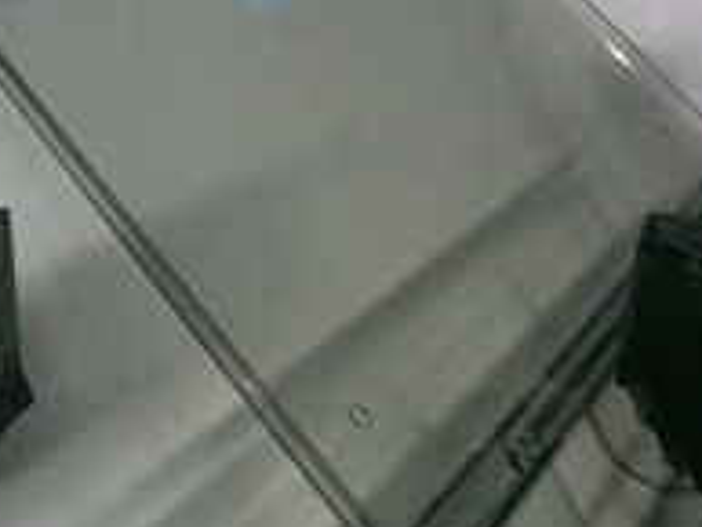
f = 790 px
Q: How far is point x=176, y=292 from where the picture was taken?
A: 14.2 cm
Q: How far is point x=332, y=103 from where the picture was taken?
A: 18.6 cm
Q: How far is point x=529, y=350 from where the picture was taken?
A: 21.5 cm
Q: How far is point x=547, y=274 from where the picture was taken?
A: 23.1 cm
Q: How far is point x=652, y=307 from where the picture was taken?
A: 9.5 cm
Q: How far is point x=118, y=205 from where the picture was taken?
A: 13.8 cm
